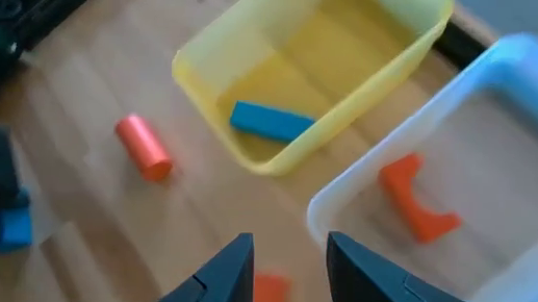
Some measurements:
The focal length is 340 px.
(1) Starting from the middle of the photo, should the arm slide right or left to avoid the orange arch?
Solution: Left
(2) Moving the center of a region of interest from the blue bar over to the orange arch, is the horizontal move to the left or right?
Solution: Right
